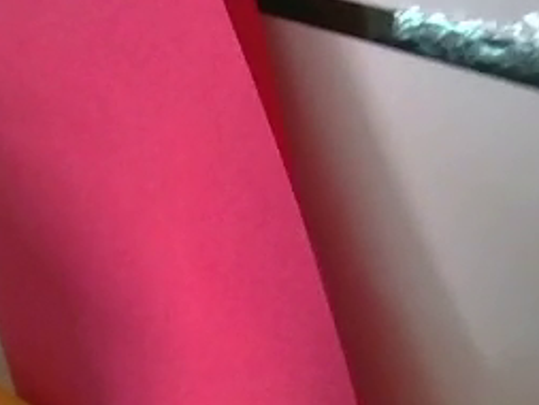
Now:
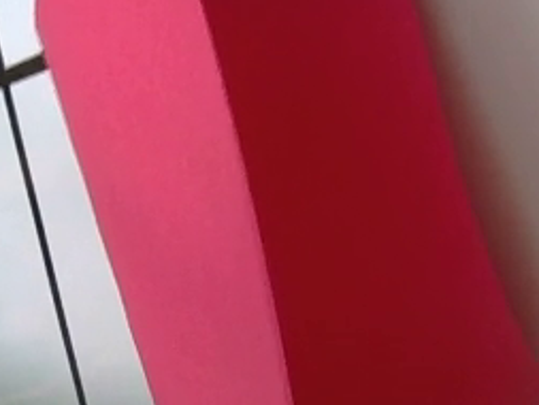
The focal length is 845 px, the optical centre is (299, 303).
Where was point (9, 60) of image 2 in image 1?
out of view
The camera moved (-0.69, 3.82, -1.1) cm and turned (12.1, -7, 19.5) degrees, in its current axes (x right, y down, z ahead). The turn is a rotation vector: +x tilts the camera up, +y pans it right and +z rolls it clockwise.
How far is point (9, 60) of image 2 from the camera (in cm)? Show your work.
Match in image 1: out of view, so can't triangulate
Depth ~ 19.6 cm
